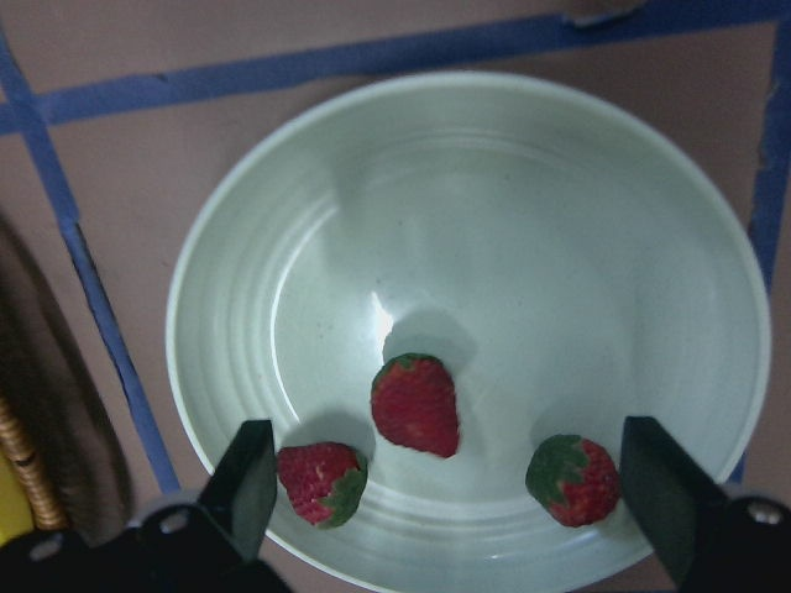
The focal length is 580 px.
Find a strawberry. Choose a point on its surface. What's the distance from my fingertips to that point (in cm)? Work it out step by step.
Where the fingertips would meet: pixel (446, 434), depth ≈ 15.9 cm
Strawberry: pixel (413, 389), depth ≈ 19.8 cm
Ahead = object depth − fingertip depth = 19.8 − 15.9 = 3.9 cm
Right of the fingertips ≈ -0.9 cm
Down from the fingertips ≈ -0.6 cm
Straight-line distance = √(ahead² + right² + down²) = √(3.9² + (-0.9)² + (-0.6)²) = 4.0 cm
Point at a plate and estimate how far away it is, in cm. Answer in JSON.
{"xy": [492, 222], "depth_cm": 18.5}
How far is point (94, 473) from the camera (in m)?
0.253
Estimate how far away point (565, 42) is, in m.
0.169
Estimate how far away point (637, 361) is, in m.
0.200
